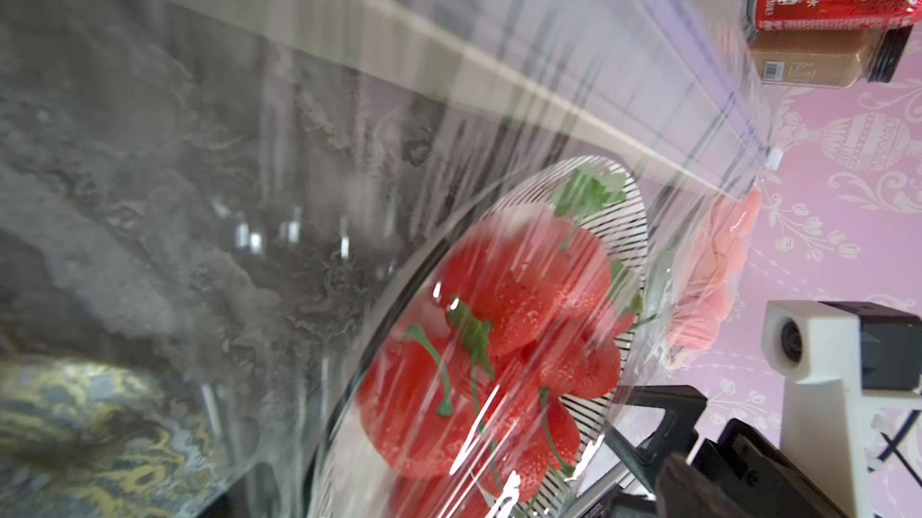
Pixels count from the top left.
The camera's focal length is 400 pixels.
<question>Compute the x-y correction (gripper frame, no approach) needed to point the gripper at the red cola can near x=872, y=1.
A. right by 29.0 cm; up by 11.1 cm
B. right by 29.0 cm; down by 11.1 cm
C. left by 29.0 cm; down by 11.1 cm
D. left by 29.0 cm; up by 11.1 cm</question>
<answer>A</answer>
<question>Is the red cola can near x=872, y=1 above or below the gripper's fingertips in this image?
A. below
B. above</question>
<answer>B</answer>
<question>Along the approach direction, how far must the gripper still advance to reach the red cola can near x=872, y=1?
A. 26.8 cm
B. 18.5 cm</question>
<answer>A</answer>
